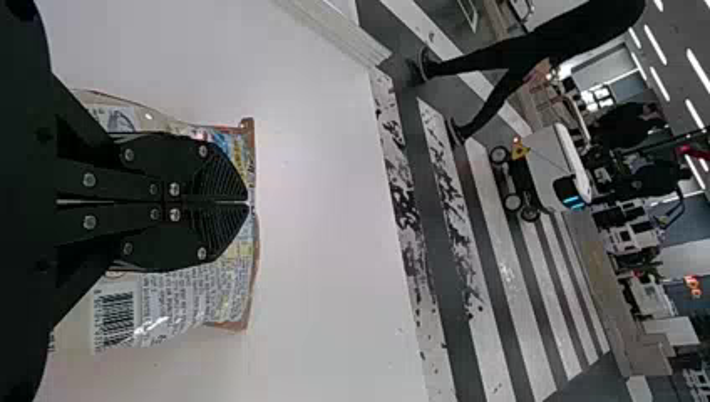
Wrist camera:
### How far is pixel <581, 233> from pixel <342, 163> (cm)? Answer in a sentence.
Pixel <581, 233> and pixel <342, 163> are 685.4 centimetres apart.

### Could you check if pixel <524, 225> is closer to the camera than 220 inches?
Yes.

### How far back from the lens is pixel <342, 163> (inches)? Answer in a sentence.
The camera is separated from pixel <342, 163> by 19.0 inches.

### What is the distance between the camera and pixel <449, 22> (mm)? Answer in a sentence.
In this image, the depth of pixel <449, 22> is roughly 4438 millimetres.

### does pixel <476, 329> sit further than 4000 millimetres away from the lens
No.

